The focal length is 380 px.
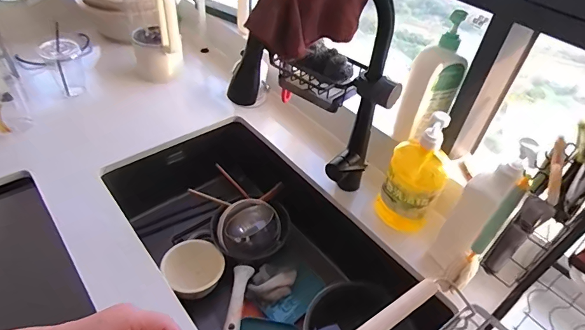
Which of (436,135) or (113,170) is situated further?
(113,170)

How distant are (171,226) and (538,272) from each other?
0.793 meters

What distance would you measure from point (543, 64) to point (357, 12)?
1.240 ft

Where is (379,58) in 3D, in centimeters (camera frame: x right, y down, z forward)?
(14.5, -17.7, 62.8)

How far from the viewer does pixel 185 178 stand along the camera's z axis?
1.008 meters

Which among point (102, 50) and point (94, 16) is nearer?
point (94, 16)

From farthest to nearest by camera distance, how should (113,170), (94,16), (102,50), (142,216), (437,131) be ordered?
(102,50)
(94,16)
(142,216)
(113,170)
(437,131)

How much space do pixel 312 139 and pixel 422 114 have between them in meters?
0.531

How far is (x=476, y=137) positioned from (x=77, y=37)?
118.9cm

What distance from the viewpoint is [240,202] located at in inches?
34.95

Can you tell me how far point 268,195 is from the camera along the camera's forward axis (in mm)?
928

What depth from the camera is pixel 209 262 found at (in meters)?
0.814

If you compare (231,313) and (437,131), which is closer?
(437,131)

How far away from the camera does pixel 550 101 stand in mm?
694

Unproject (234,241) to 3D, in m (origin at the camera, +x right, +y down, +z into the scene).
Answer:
(-0.127, 0.167, 0.824)

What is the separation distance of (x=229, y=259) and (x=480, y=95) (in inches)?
23.23

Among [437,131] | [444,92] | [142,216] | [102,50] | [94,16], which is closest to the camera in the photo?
[437,131]

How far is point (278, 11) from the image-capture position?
0.512 m

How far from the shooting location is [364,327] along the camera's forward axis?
420mm

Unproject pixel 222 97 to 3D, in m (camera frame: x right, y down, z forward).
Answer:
(-0.204, -0.199, 1.109)

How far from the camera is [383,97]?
646mm

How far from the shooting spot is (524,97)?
0.716 meters

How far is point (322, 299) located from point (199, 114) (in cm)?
65.1
